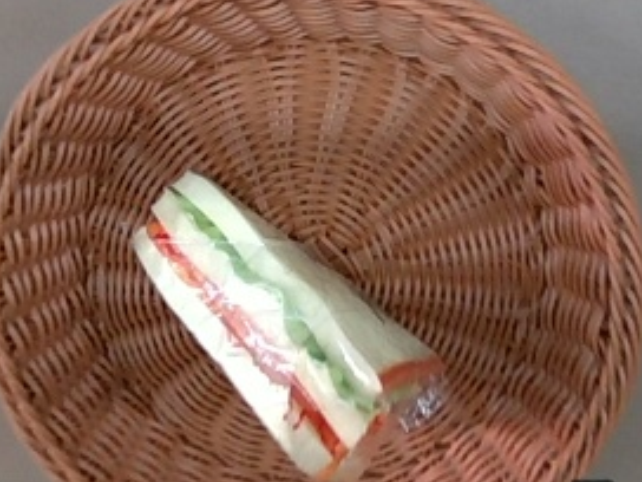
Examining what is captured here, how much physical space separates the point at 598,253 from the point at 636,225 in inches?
0.88

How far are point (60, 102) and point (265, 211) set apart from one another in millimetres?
104

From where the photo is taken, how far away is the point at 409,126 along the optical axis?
1.376 feet

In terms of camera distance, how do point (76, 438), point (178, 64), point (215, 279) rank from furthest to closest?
point (76, 438)
point (178, 64)
point (215, 279)

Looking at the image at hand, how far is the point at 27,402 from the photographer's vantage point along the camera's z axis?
425 millimetres

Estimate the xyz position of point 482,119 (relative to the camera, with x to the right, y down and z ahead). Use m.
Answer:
(0.075, -0.056, 0.417)

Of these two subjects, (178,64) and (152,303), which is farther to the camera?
(152,303)

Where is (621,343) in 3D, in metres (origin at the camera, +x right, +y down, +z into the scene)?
(0.130, 0.044, 0.395)

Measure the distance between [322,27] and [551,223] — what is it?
0.451 feet

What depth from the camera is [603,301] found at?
1.302ft

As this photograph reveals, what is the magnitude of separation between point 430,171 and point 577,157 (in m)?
0.073

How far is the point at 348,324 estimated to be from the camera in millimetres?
361

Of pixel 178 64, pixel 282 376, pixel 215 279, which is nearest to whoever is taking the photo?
pixel 282 376

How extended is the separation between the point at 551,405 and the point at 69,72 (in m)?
0.262

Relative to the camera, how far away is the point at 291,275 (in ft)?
1.222

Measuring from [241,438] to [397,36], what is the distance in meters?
0.214

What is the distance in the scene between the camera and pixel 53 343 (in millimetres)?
441

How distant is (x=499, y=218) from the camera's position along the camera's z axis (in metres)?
0.427

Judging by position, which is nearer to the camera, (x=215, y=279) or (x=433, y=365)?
(x=215, y=279)

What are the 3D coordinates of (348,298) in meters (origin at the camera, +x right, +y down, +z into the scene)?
(0.012, 0.024, 0.391)

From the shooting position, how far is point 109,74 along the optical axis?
395 millimetres

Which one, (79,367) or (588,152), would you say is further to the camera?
(79,367)

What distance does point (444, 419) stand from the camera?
1.505 feet
